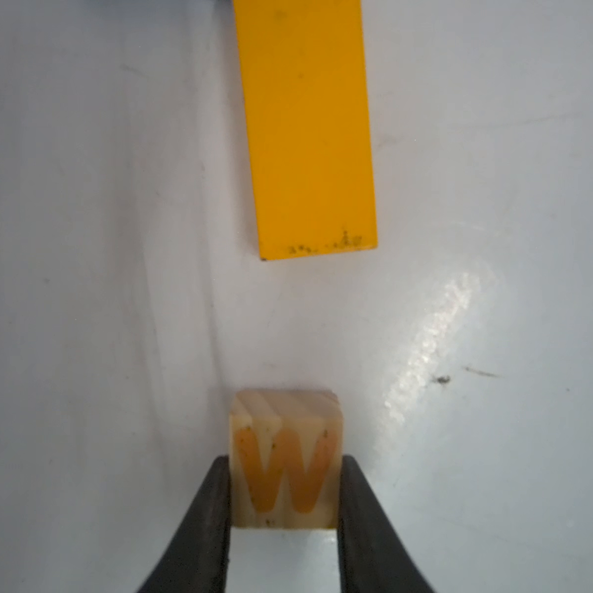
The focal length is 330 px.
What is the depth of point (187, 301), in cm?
9.6
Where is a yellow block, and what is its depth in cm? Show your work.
Position in the image: (300, 38)
Opposite edges: (247, 130), (368, 119)
Span in pixels = √((368 - 247)² + (130 - 119)²) = 121 px
Physical span ≈ 2.8 cm
Depth = focal length · physical span / span in pixels = 330 · 2.8 / 121 = 7.6 cm
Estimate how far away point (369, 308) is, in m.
0.095
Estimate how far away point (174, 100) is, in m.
0.090
